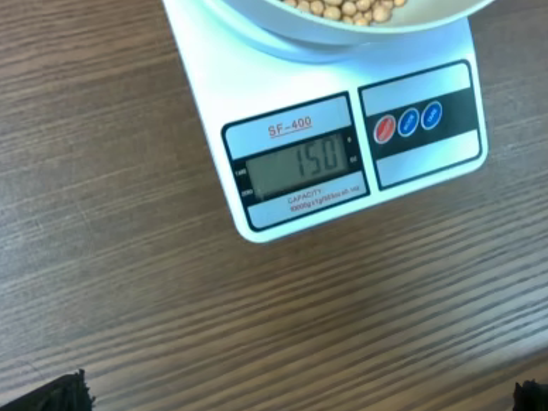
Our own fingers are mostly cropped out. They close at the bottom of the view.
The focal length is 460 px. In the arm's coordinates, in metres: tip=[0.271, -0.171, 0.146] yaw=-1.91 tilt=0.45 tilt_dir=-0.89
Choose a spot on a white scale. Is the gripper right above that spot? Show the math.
White scale: pixel (343, 129)
Spot straight below the gripper: (240, 280)
Error right in the image ~ 0.051 m
Error up in the image ~ 0.081 m
Image right, in the arm's axes = (cos(yaw), sin(yaw)) = (cos(-1.91), sin(-1.91)) = (-0.333, -0.943)
Image up, in the arm's axes = (-sin(yaw), cos(yaw)) = (0.943, -0.333)
Move = error right * image right + error up * image up = 0.051 * (-0.333, -0.943) + 0.081 * (0.943, -0.333) = (0.059, -0.075) m
Goal = tip + move = (0.271, -0.171) + (0.059, -0.075) = (0.330, -0.246) m
Distance to move = sqrt(0.059**2 + (-0.075)**2) = 0.095 m
Lined up (within 0.02 m)? 0.095 >= 0.02, so no
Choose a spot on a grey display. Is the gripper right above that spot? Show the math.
Grey display: pixel (300, 164)
Spot straight below the gripper: (240, 280)
Error right in the image ~ 0.029 m
Error up in the image ~ 0.062 m
Image right, in the arm's axes = (cos(yaw), sin(yaw)) = (cos(-1.91), sin(-1.91)) = (-0.333, -0.943)
Image up, in the arm's axes = (-sin(yaw), cos(yaw)) = (0.943, -0.333)
Move = error right * image right + error up * image up = 0.029 * (-0.333, -0.943) + 0.062 * (0.943, -0.333) = (0.049, -0.048) m
Goal = tip + move = (0.271, -0.171) + (0.049, -0.048) = (0.320, -0.219) m
Distance to move = sqrt(0.049**2 + (-0.048)**2) = 0.069 m
Lined up (within 0.02 m)? 0.069 >= 0.02, so no
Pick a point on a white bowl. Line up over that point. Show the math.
White bowl: pixel (300, 27)
Spot straight below the gripper: (240, 280)
Error right in the image ~ 0.013 m
Error up in the image ~ 0.102 m
Image right, in the arm's axes = (cos(yaw), sin(yaw)) = (cos(-1.91), sin(-1.91)) = (-0.333, -0.943)
Image up, in the arm's axes = (-sin(yaw), cos(yaw)) = (0.943, -0.333)
Move = error right * image right + error up * image up = 0.013 * (-0.333, -0.943) + 0.102 * (0.943, -0.333) = (0.092, -0.046) m
Goal = tip + move = (0.271, -0.171) + (0.092, -0.046) = (0.363, -0.217) m
Distance to move = sqrt(0.092**2 + (-0.046)**2) = 0.103 m
Lined up to begin with (within 0.02 m)? 0.103 >= 0.02, so no
